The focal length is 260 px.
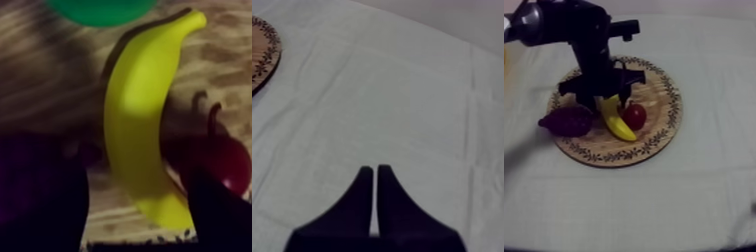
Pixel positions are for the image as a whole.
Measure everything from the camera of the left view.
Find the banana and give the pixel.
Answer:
[138,128]

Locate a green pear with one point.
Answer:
[100,8]

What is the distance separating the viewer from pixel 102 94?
0.560 feet

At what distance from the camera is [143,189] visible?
156 millimetres

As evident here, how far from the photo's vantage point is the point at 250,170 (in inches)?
5.89

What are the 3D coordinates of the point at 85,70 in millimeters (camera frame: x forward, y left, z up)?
(165, 26, 36)

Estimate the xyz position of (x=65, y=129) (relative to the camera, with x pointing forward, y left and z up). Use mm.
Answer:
(178, 42, -2)

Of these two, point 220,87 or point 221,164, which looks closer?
point 221,164

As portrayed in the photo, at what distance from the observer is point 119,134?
14.4 centimetres

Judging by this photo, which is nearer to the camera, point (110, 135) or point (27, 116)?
point (110, 135)

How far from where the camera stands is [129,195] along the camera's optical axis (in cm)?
16.0

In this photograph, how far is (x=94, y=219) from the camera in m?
0.204

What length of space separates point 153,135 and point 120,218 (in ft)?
0.310

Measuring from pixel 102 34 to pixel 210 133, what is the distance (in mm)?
94

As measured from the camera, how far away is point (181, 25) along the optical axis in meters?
0.140

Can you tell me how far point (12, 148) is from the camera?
143mm

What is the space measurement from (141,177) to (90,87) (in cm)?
6.6
